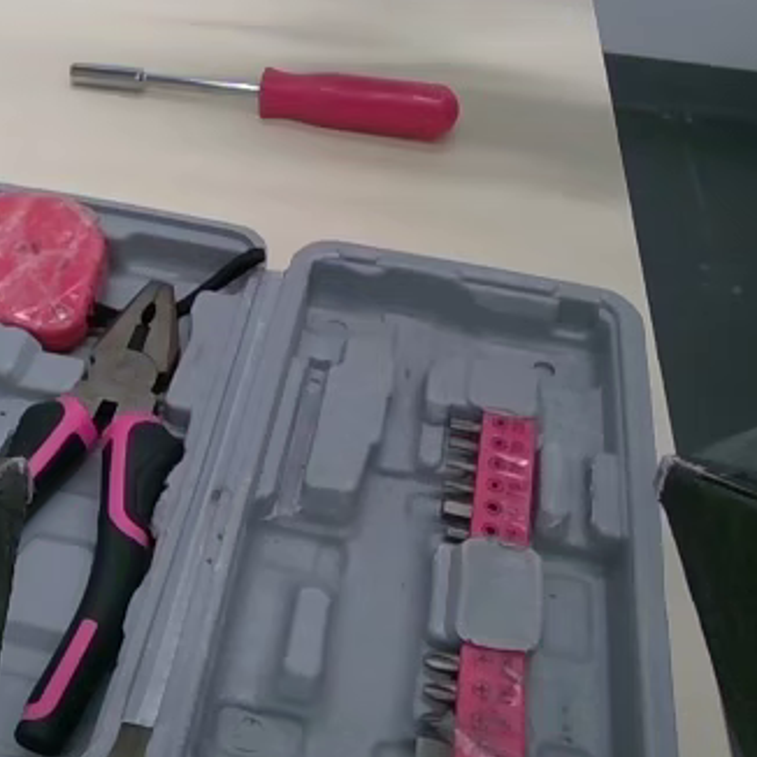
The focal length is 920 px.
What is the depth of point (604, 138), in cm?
41.1
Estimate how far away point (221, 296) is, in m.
0.302
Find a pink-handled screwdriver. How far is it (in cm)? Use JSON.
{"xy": [365, 105], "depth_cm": 39.2}
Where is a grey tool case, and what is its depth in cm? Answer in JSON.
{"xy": [298, 595], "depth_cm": 24.1}
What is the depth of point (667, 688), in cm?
21.9
